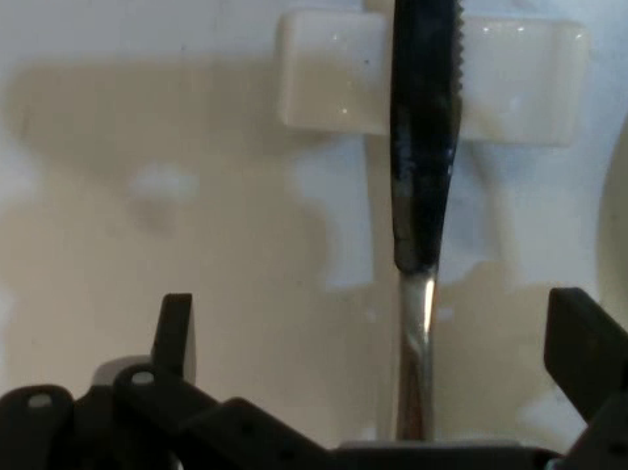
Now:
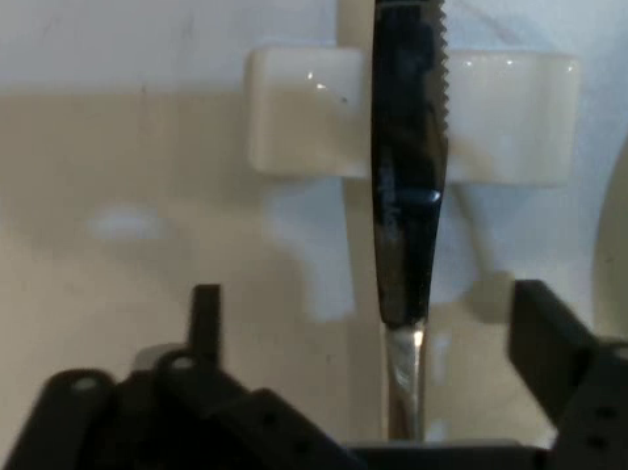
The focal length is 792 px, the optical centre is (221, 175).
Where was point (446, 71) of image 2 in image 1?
[461, 36]
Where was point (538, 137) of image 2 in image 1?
[546, 99]
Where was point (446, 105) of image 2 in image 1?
[460, 68]
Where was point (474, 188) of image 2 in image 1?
[487, 146]
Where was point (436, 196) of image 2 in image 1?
[449, 154]
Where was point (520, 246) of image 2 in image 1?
[529, 202]
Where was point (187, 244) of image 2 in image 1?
[219, 194]
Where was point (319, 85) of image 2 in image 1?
[344, 48]
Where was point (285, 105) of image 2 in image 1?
[312, 66]
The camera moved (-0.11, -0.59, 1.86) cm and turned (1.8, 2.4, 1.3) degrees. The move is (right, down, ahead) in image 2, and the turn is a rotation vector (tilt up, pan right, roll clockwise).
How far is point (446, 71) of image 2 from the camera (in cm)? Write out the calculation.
Match in image 1: (461, 36)
Lens distortion: small
Corrected for the turn = (461, 36) rotated by (-1.8, -2.4, -1.3) degrees = (421, 58)
Shift in x = 421 - 446 = -25 px
Pixels from centre = 421 - 221 = 200 px
Depth = (focal length * move right - pixels from centre * move ahead) / shift = (792 * (-0.11) - 200 * 1.86) / (-25) = (-87.12 - 372) / (-25) = -459.12 / (-25) = 18.4 cm
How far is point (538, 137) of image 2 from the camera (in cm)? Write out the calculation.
Match in image 1: (546, 99)
Lens distortion: small
Corrected for the turn = (546, 99) rotated by (-1.8, -2.4, -1.3) degrees = (506, 118)
Shift in x = 506 - 538 = -32 px
Pixels from centre = 506 - 221 = 285 px
Depth = (focal length * move right - pixels from centre * move ahead) / shift = (792 * (-0.11) - 285 * 1.86) / (-32) = (-87.12 - 530.1) / (-32) = -617.22 / (-32) = 19.3 cm
